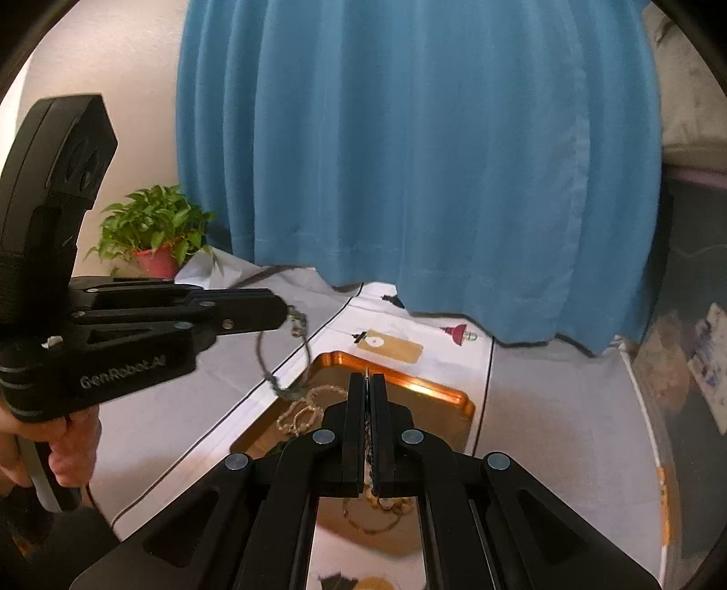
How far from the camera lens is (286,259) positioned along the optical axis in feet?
2.376

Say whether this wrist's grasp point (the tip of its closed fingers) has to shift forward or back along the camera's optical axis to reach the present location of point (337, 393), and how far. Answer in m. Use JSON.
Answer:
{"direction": "forward", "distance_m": 0.265}

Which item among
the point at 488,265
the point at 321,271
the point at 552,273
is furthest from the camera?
the point at 321,271

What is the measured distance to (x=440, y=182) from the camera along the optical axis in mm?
424

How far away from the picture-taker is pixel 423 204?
0.452m

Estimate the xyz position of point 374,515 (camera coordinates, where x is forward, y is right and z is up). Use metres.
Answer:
(0.232, 0.010, -0.217)

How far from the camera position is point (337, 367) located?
17.47 inches

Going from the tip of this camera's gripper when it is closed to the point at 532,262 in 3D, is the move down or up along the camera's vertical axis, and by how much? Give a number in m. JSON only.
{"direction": "up", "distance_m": 0.108}

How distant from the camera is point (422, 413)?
0.363 metres

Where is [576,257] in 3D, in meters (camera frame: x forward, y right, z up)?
(0.376, 0.365, 0.086)

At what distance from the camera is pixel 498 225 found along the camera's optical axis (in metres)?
0.413

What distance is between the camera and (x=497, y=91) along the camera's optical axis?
309 mm

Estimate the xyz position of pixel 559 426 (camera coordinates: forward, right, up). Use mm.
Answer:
(312, 287, -177)

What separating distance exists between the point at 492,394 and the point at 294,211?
1.951 ft

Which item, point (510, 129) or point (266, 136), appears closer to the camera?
point (510, 129)

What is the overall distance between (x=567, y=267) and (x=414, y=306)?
0.999ft

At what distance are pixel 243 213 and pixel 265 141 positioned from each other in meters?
0.212

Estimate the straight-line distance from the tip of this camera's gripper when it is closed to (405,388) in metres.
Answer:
0.295

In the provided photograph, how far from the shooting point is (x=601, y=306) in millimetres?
381

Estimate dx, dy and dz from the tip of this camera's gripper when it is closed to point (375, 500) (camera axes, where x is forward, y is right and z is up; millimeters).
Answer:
(116, 10, -169)

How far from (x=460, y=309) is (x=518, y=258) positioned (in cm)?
16.4

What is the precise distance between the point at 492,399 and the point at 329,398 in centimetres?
24.4

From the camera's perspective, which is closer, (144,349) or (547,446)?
(144,349)

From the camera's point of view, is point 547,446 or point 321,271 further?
point 321,271

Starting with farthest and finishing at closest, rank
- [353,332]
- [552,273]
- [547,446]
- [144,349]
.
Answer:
1. [353,332]
2. [552,273]
3. [547,446]
4. [144,349]

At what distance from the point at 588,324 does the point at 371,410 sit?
53.3 cm

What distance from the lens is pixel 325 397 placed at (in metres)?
0.388
